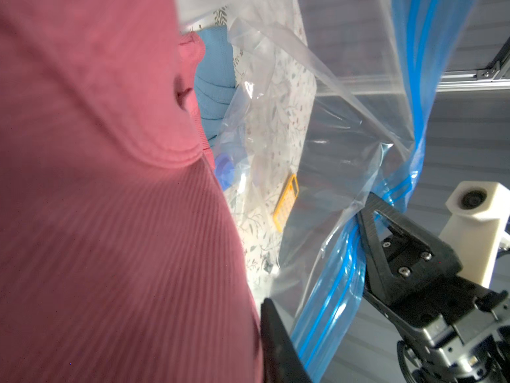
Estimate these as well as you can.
### Which side of the fingers is the light blue cloth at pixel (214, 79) on, and how far over? Answer in cm.
left 4

### the depth at the light blue cloth? Answer in cm. Digits only.
29

### Relative to the claw's center line in the wrist camera, how far up or down is the light blue cloth? Answer in cm.
up 7

